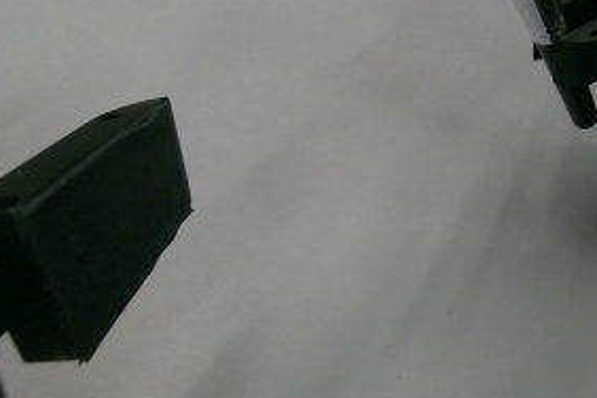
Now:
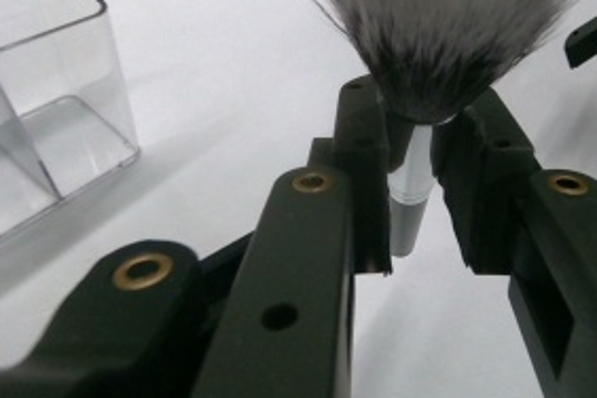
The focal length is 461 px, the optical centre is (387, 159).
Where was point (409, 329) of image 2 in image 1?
[252, 377]
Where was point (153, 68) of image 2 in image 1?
out of view
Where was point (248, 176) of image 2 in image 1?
hidden
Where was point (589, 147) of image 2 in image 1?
[493, 143]
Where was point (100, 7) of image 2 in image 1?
out of view
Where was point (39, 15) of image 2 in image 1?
out of view
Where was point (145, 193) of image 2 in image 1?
out of view
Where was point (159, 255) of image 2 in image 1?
on the gripper
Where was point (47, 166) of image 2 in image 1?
out of view
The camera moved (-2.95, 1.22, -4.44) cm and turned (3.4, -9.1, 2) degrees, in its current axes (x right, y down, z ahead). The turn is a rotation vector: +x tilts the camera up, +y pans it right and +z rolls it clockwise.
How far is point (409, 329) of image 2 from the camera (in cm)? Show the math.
In image 1: (252, 377)
Lens distortion: small
With the camera's turn undone = (252, 377) rotated by (-3.4, 9.1, -2) degrees = (334, 407)
Disparity in y = 407 - 329 = 78 px
Pixels from centre = 407 - 159 = 248 px
Depth = (focal length * move down - pixels from centre * move ahead) / disparity = (461 * 1.22 - 248 * (-4.44)) / 78 = (562.42 - (-1101.12)) / 78 = 1663.54 / 78 = 21.3 cm
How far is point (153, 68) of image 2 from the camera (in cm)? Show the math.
In image 1: out of view, so can't triangulate
Depth by eye: about 27.0 cm
